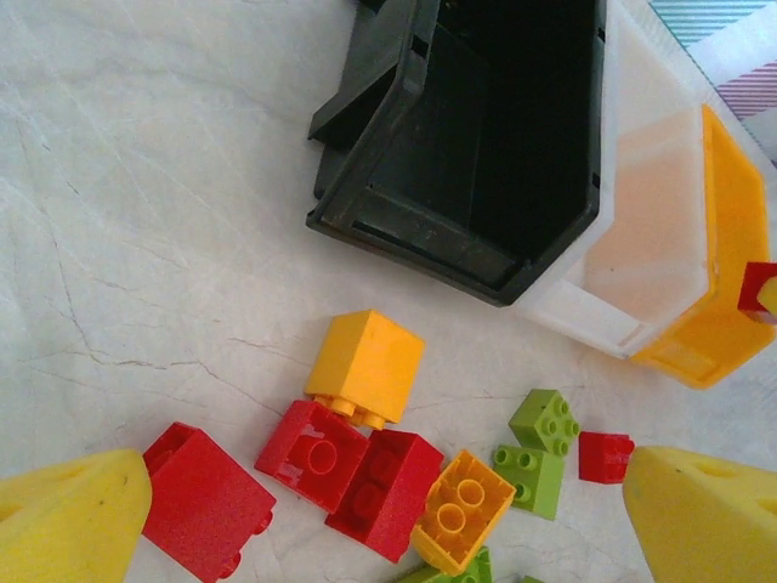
Prompt: In this picture, how far from the camera is the yellow brick at (367, 364)?
Response: 0.193 metres, roughly.

Prompt: Set the gripper width for the yellow brick at (367, 364): how wide is it?
Response: 0.043 metres

